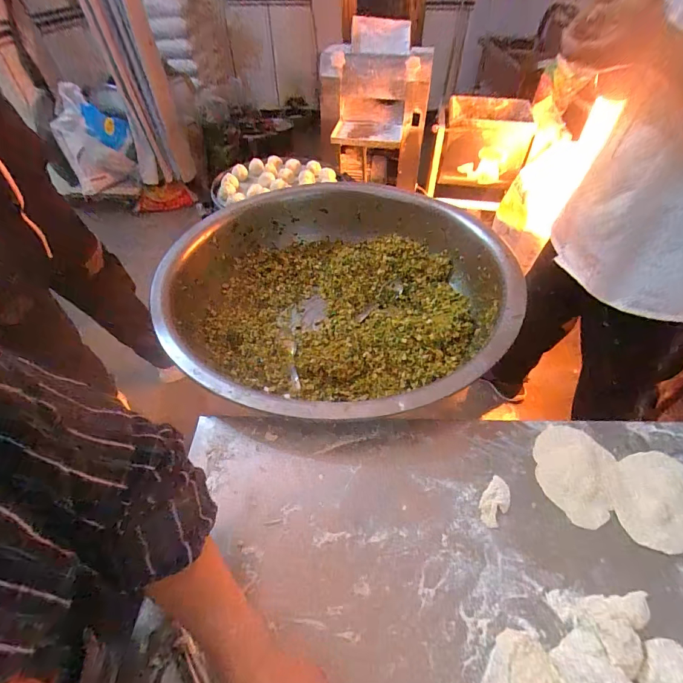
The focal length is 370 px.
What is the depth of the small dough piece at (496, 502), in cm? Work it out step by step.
Endpoints: (506, 482), (481, 522)
Actual size ≈ 6.1 cm
Size in pixels = √((506 - 481)² + (522 - 482)²) = 47 px
Depth = focal length · actual size / size in pixels = 370 · 6.1 / 47 = 48.0 cm
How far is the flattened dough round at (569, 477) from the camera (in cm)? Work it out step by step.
Endpoints: (574, 427), (574, 525)
Actual size ≈ 13.7 cm
Size in pixels = 525 - 427 = 98 px
Depth = focal length · actual size / size in pixels = 370 · 13.7 / 98 = 51.7 cm
